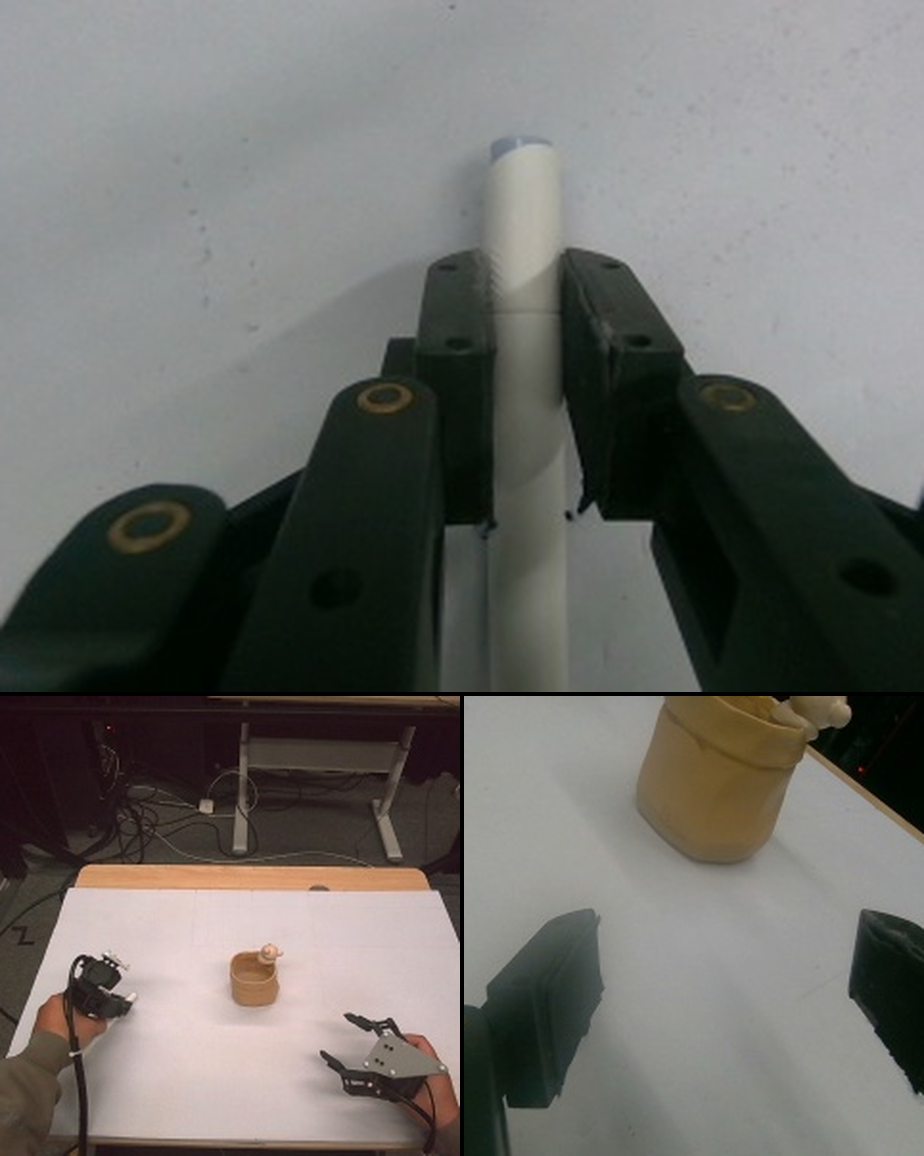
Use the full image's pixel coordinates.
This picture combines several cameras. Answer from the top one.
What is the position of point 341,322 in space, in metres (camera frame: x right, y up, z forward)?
(-0.020, 0.004, 0.108)

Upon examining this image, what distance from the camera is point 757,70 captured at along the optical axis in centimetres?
10.9

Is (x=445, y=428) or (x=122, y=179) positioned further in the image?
(x=122, y=179)

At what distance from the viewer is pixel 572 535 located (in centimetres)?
10.7

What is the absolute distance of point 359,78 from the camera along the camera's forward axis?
109 mm

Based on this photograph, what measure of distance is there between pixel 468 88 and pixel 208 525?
83 millimetres

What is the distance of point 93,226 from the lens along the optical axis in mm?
108

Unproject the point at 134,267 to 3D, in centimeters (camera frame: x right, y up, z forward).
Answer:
(-5.5, 1.3, 10.8)

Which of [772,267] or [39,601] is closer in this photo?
[39,601]

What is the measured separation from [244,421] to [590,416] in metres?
0.059

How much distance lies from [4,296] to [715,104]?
127mm

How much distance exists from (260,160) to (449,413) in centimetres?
6.0

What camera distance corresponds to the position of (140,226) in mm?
108

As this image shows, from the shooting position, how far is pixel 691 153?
4.26 inches

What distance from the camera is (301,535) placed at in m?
0.057

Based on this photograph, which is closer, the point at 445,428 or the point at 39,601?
the point at 39,601

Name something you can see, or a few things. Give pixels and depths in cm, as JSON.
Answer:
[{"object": "white marker", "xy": [523, 289], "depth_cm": 9.3}]

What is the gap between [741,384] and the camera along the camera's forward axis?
0.077 meters
